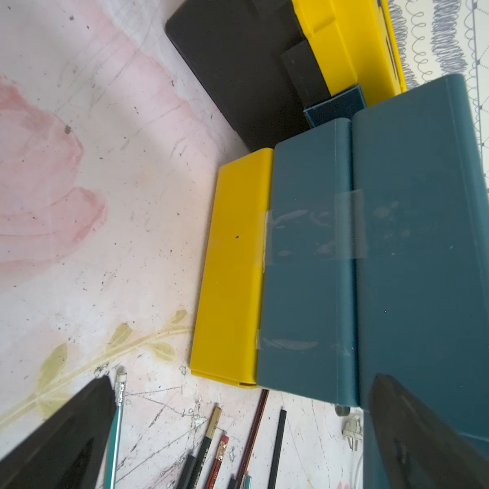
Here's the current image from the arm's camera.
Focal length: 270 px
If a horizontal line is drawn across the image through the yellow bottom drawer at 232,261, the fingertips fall below it.
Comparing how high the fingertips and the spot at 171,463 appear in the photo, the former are higher.
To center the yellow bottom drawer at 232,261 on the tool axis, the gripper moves 0.4 inches to the left and 1.8 inches down.
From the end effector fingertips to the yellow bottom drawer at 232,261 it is 6.5 inches.
